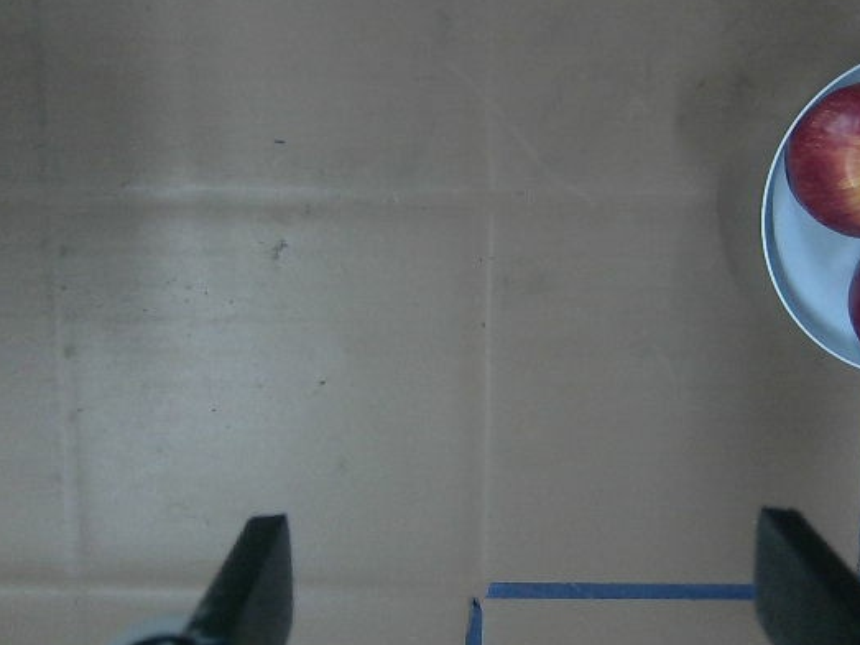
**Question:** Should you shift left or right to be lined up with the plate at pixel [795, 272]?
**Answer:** That's right.

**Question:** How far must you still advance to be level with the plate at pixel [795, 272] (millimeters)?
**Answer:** Roughly 271 mm.

